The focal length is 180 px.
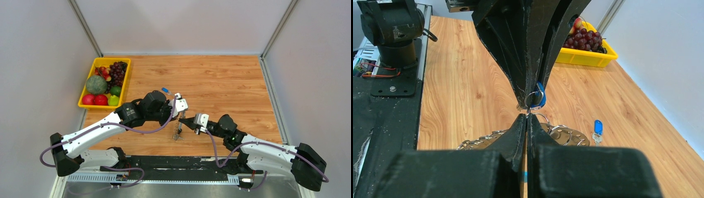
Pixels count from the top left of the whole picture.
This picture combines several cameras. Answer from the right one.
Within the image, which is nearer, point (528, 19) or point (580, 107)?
point (528, 19)

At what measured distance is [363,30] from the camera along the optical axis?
0.313m

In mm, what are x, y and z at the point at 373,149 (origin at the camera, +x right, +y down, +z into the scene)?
(-238, 81, 274)

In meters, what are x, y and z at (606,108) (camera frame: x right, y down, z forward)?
(0.234, 0.030, 0.521)

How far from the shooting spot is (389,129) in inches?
11.82

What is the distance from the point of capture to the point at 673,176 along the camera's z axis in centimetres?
42.6

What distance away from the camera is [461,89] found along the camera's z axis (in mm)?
408

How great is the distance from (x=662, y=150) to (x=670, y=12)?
46.1 cm

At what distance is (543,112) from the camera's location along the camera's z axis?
1.432 ft

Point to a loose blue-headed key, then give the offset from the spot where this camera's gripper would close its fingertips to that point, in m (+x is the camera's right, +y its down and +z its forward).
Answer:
(597, 127), offset (0.188, 0.058, 0.304)

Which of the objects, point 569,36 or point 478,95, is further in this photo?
point 569,36

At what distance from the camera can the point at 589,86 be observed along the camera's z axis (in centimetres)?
56.9

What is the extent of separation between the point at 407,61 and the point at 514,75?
33.8cm

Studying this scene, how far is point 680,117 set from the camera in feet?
1.861

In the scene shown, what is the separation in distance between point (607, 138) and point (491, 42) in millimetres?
405

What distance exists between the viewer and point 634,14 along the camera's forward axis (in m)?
0.707

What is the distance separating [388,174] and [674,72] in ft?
2.492

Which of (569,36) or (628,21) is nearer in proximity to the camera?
(569,36)
